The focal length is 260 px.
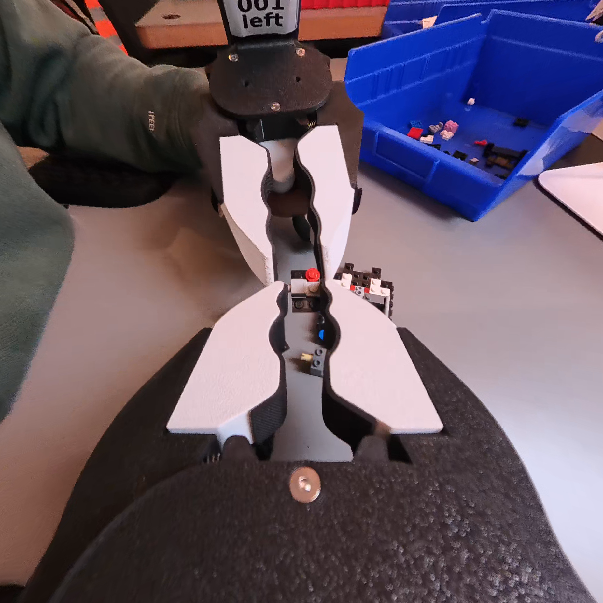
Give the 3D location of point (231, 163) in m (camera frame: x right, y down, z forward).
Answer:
(-0.039, -0.078, 0.148)

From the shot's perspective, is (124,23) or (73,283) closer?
(73,283)

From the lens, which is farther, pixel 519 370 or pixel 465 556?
pixel 519 370

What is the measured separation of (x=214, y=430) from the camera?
0.063 metres

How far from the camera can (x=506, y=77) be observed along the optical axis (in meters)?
0.381

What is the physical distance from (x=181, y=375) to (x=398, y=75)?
424mm

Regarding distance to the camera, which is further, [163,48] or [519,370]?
[163,48]

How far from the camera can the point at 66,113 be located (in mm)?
270

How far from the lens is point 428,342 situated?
0.197m

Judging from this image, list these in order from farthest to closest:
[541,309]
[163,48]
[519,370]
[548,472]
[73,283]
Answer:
[163,48] > [73,283] > [541,309] > [519,370] > [548,472]

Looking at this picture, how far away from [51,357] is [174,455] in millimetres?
211

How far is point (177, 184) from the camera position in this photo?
323mm

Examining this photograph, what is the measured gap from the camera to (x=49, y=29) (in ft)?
0.795

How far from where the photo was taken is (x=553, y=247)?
0.248 meters

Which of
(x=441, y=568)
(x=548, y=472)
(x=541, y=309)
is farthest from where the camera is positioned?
(x=541, y=309)

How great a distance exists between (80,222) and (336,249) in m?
0.299

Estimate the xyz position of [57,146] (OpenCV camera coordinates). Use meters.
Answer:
(-0.273, -0.174, 0.297)

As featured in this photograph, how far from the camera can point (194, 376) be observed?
0.077 meters

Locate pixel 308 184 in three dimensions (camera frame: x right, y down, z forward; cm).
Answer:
(0.4, -6.9, 15.4)

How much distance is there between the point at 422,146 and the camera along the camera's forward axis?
259 millimetres

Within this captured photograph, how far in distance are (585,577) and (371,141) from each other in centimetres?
36.3

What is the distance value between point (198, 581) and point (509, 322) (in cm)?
24.5

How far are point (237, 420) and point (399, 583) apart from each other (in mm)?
42
